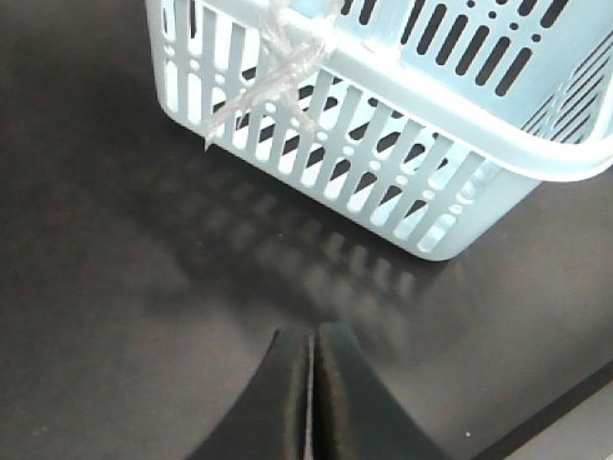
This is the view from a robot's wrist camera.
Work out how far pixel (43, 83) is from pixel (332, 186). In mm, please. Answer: about 205 mm
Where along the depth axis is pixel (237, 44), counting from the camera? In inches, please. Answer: about 11.6 in
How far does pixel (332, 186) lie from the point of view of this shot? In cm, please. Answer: about 37.8 cm
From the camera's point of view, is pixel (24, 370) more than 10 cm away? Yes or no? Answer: yes
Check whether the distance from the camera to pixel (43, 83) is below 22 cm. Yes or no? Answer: no
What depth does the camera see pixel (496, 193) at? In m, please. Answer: about 0.296 m
